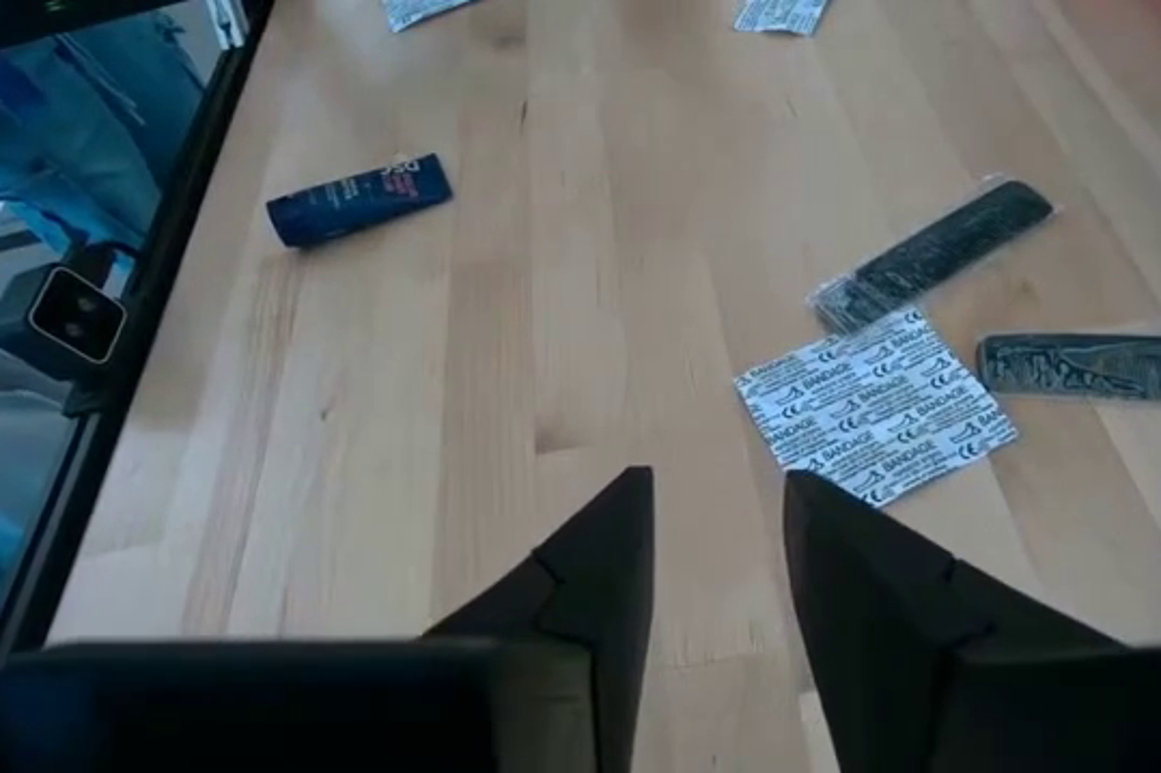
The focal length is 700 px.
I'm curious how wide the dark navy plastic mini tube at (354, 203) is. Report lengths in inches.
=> 1.2 inches
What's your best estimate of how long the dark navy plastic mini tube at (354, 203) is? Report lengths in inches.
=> 4.0 inches
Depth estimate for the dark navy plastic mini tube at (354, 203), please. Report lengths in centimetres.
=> 41.1 centimetres
